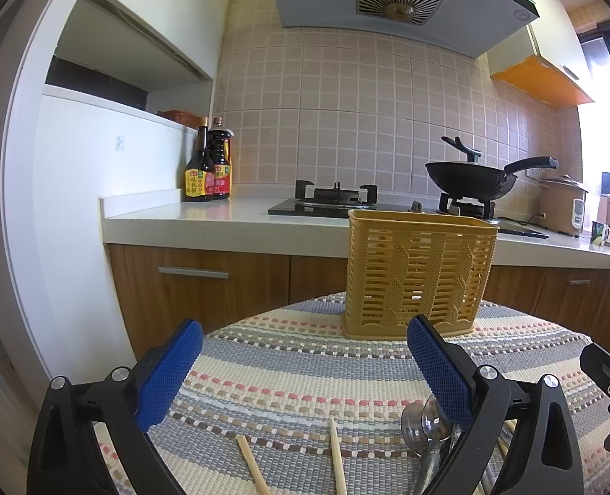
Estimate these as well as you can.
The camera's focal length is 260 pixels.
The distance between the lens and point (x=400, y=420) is 6.8 in.
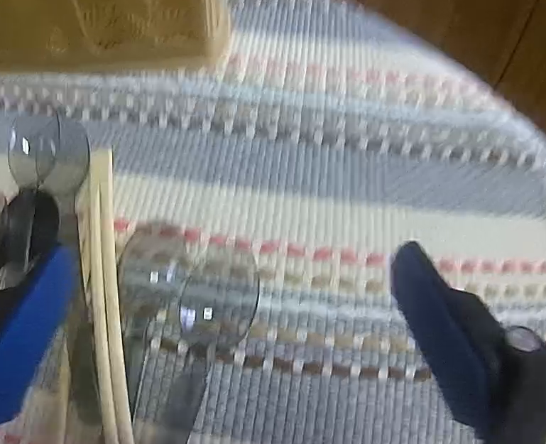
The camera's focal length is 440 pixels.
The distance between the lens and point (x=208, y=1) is 8.9 in.
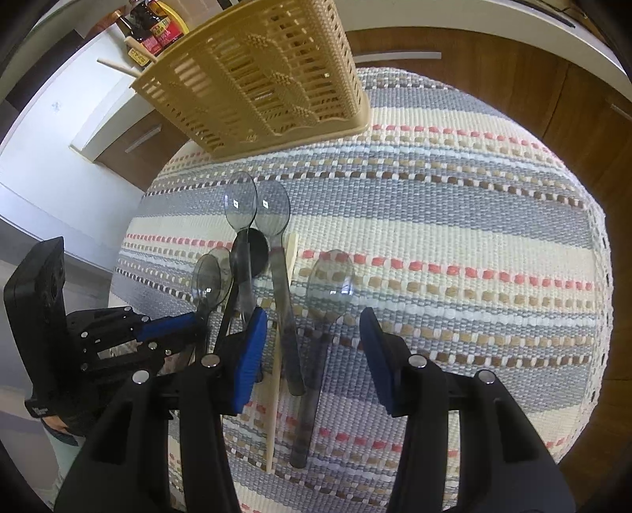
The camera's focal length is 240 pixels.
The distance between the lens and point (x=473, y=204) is 5.8 in.
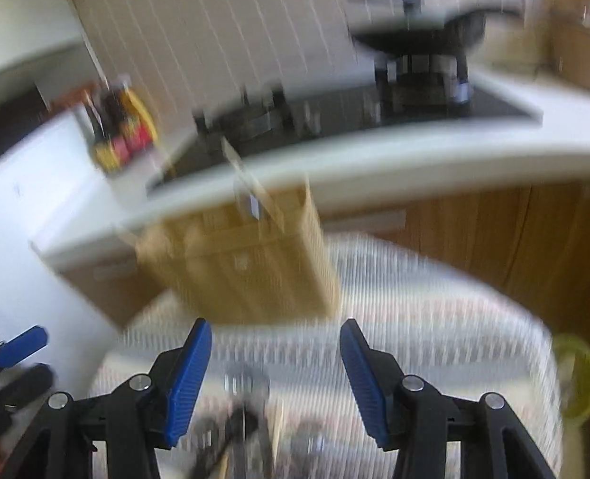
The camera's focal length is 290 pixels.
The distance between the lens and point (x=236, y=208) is 12.1 in.
